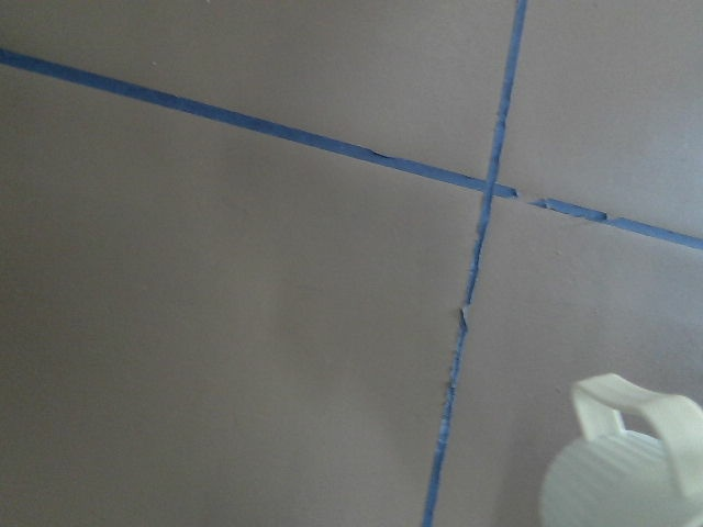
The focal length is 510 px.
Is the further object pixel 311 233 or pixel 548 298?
pixel 548 298

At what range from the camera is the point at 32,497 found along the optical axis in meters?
0.367

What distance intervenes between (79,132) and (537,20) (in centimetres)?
38.6

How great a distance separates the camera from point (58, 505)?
37.2cm

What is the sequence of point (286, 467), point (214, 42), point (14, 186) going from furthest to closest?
point (286, 467), point (214, 42), point (14, 186)

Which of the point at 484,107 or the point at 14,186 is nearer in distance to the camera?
the point at 14,186

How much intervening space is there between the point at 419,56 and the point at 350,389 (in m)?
0.281

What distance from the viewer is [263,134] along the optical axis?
39.4cm

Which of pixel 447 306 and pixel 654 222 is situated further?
pixel 654 222

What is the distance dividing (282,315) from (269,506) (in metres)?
0.155

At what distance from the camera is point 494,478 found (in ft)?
1.516

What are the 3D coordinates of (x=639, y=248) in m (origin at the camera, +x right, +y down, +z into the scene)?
(0.276, -0.017, 0.489)

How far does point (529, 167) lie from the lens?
1.489 feet

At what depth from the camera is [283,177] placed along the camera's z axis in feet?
1.310

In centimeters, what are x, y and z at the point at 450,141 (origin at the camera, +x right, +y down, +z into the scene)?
(8.4, -10.6, 43.3)

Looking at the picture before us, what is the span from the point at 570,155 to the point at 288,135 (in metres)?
0.256

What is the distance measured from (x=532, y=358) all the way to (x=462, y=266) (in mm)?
110

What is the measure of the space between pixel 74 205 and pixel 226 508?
0.258 m

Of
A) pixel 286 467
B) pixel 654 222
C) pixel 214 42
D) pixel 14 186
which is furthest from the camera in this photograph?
pixel 654 222

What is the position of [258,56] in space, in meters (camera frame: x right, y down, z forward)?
(-0.071, -0.160, 0.389)

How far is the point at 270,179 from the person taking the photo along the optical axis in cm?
39.7

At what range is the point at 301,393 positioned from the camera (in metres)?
0.413

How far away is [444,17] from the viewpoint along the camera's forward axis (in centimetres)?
42.5
